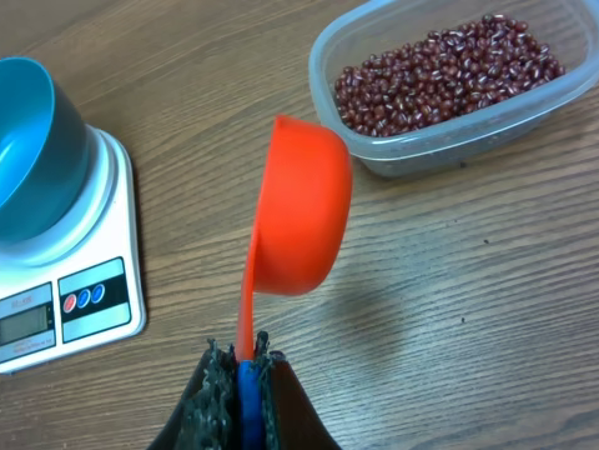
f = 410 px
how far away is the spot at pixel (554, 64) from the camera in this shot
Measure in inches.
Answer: ~10.4 inches
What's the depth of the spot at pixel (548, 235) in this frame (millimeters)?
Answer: ~268 millimeters
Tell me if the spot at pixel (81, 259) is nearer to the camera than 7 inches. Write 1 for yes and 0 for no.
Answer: 0
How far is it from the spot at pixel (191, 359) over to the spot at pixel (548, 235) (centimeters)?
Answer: ~25.3 centimeters
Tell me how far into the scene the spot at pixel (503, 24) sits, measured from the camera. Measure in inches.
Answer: ~11.4 inches
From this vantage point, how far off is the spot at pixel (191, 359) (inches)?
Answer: ~11.6 inches
